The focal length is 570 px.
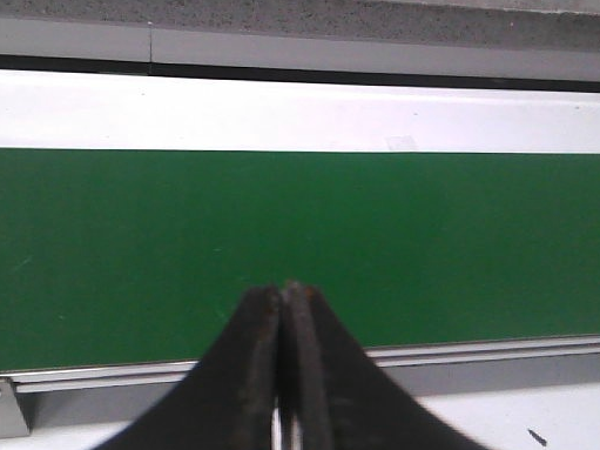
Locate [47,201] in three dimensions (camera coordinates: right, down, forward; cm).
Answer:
(-14.7, -1.4, 33.2)

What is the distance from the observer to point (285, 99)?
0.537 metres

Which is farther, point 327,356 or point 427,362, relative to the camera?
point 427,362

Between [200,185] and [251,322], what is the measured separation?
0.884 ft

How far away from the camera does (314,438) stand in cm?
7.4

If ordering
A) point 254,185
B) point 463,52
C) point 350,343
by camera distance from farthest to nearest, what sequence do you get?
point 463,52, point 254,185, point 350,343

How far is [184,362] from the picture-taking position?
28.5cm

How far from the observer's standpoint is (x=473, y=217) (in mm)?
385

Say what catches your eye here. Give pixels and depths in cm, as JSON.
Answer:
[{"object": "belt", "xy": [278, 249], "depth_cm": 34.0}]

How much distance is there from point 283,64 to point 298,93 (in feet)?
0.105

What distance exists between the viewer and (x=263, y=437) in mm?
70

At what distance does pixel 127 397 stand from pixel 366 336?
0.144 m

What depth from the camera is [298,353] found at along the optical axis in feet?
0.300

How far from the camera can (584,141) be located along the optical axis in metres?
0.578

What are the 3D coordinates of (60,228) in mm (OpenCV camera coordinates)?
(-135, 2, 322)

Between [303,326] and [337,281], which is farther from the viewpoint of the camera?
[337,281]

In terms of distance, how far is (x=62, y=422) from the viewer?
0.322 meters

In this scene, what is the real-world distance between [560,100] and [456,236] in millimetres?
331
